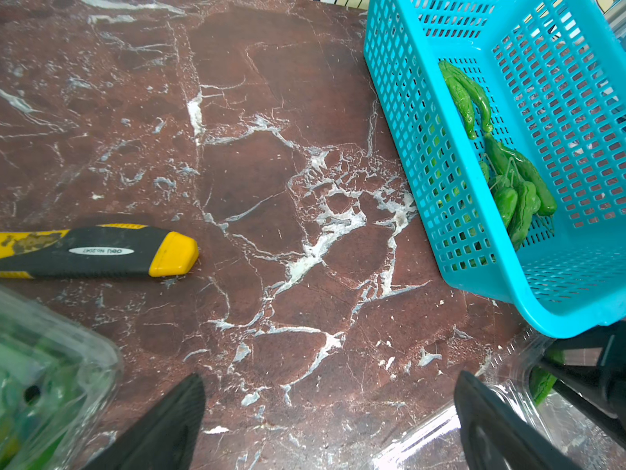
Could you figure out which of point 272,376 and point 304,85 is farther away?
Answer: Point 304,85
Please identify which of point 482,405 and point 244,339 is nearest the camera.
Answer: Point 482,405
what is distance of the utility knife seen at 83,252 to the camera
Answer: 18.7 cm
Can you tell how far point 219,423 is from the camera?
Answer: 19.3 cm
